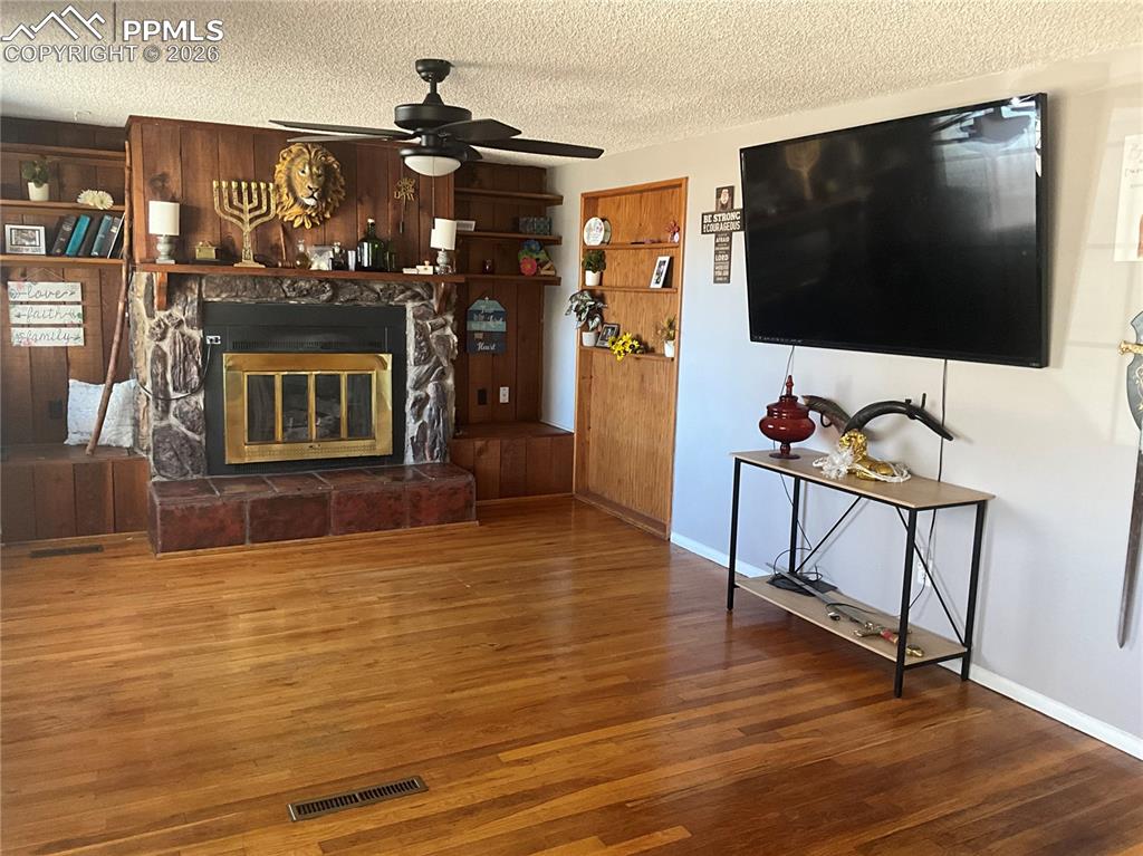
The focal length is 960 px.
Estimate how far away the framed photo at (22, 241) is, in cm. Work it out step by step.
Edge pixels: (4, 240), (45, 240)
Actual span ≈ 24.3 cm
Span in the image = 45 − 4 = 41 px
Distance = focal length × actual span ÷ span in the image = 960 × 24.3 ÷ 41 = 569.0 cm
